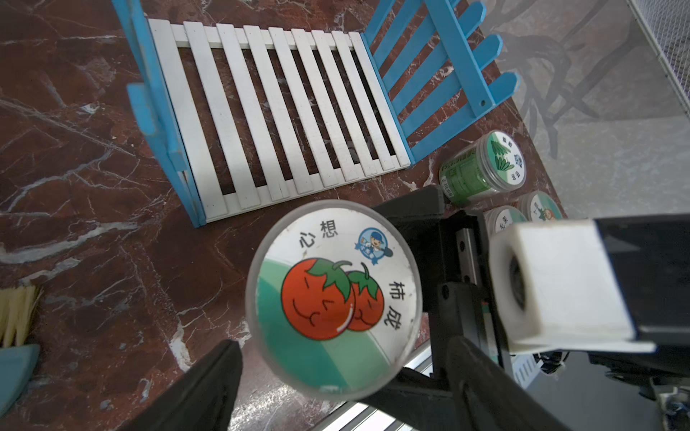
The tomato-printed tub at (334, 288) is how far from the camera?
Approx. 111 millimeters
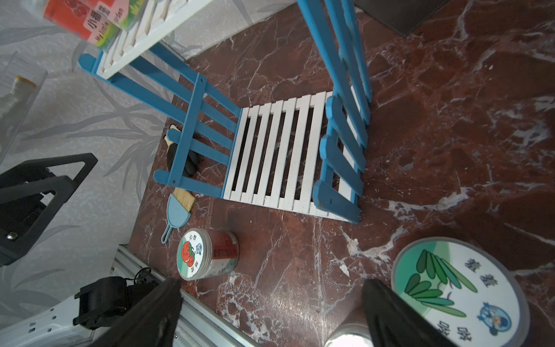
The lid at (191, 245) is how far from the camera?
Approx. 358 millimeters
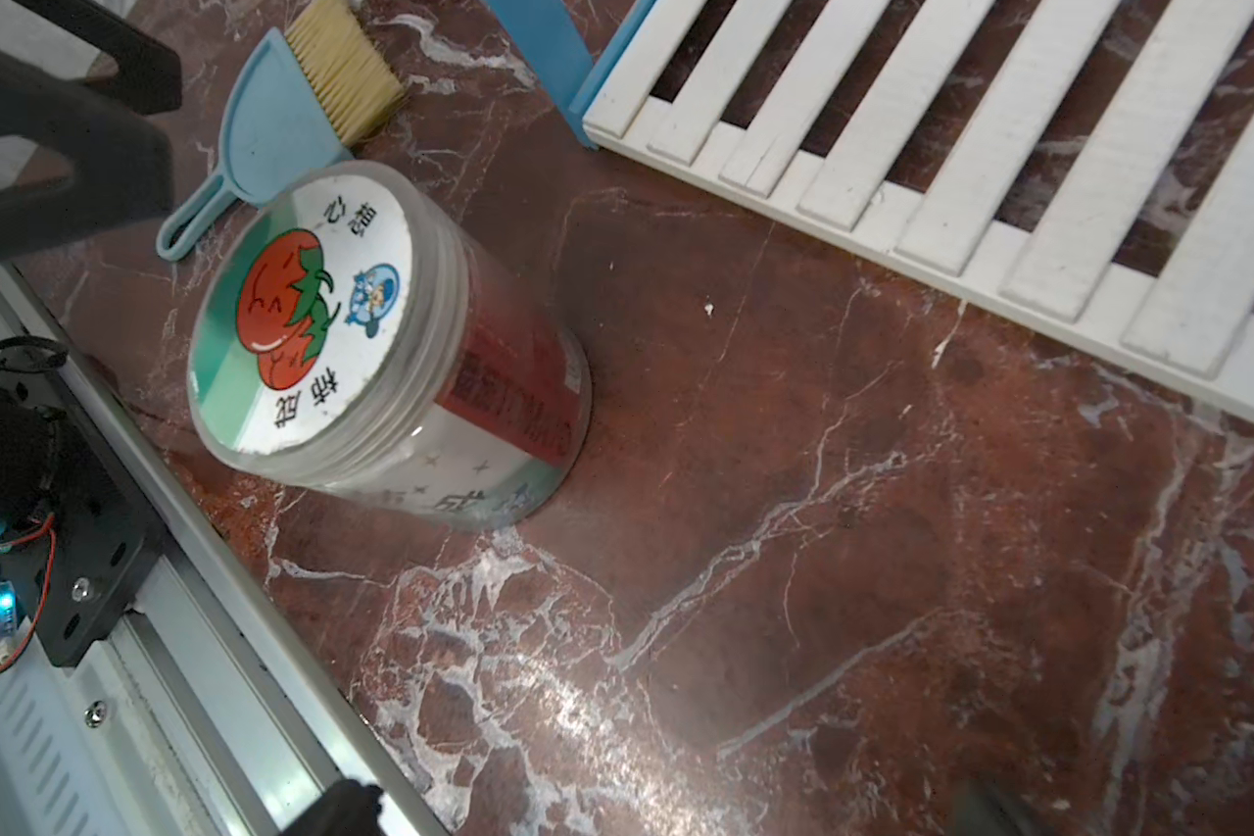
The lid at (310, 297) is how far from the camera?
Approx. 172 millimeters
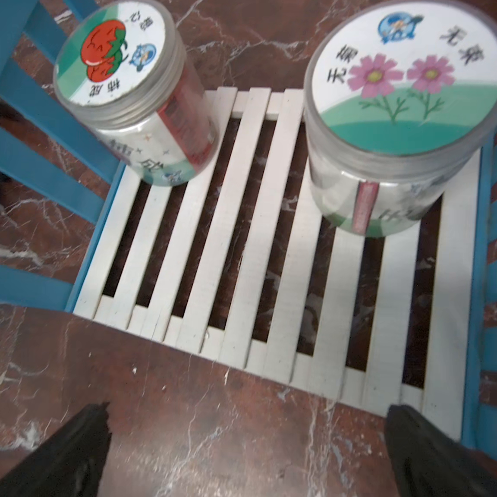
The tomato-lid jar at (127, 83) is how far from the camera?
Approx. 165 millimeters
